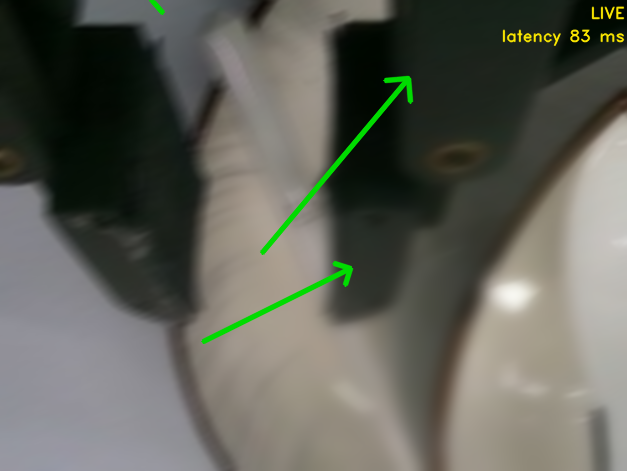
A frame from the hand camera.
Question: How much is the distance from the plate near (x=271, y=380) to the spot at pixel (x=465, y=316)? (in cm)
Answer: Around 7.9 centimeters

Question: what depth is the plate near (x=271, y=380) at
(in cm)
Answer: Around 16.1 centimeters

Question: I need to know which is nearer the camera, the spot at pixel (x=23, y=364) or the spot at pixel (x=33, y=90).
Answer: The spot at pixel (x=33, y=90)

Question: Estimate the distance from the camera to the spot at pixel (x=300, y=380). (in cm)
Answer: Around 16.7 centimeters

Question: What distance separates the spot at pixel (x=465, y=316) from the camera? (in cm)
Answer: Around 9.2 centimeters

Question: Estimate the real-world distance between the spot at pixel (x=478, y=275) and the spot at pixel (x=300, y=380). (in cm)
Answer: Around 8.5 centimeters

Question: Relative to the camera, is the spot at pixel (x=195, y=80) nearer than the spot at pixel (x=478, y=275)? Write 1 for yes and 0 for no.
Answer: 0

